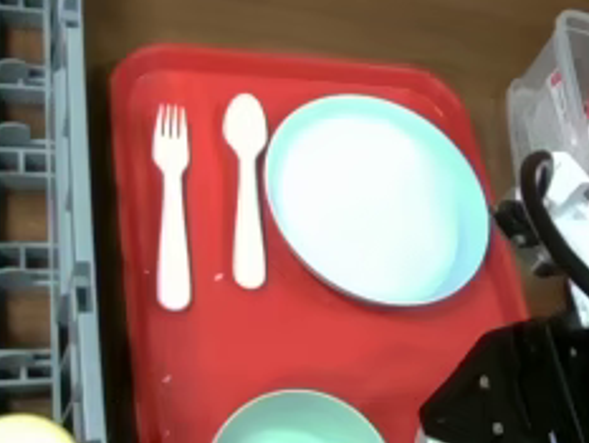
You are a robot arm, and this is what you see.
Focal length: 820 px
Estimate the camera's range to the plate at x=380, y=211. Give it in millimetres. 636 millimetres.
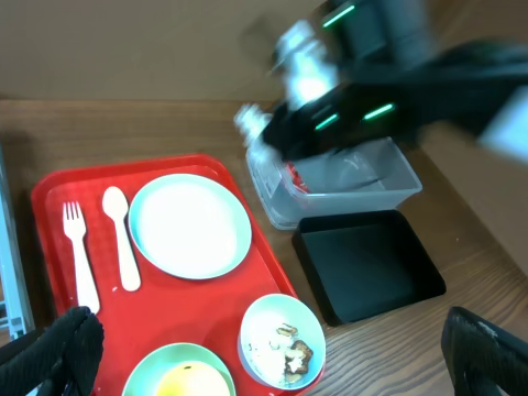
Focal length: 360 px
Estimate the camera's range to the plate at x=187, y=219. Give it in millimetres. 551 millimetres.
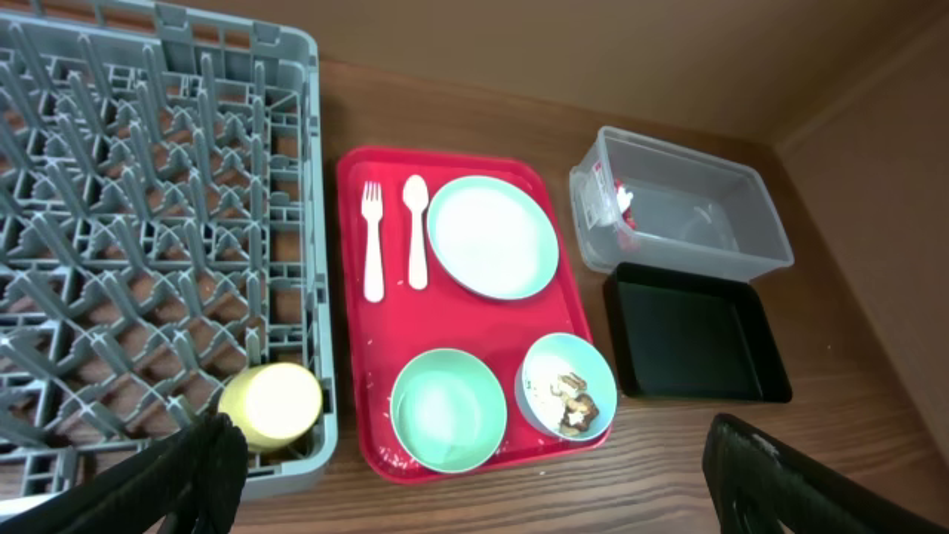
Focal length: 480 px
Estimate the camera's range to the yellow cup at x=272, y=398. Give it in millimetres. 358 millimetres.
